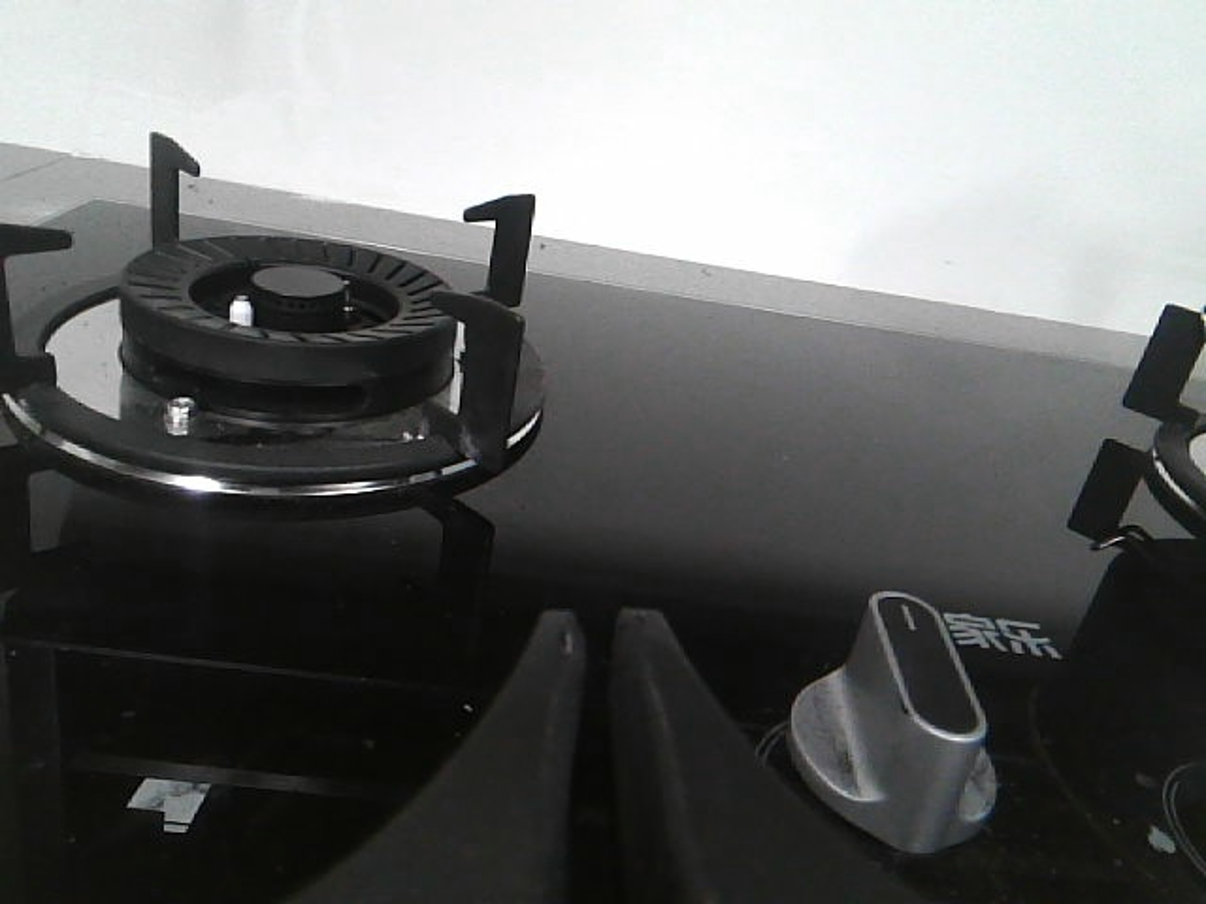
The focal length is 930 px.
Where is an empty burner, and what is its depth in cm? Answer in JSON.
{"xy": [285, 330], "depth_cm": 30.6}
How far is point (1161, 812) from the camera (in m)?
0.21
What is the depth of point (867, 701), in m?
0.18
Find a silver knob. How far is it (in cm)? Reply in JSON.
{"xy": [905, 724], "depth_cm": 16.9}
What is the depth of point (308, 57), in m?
0.54
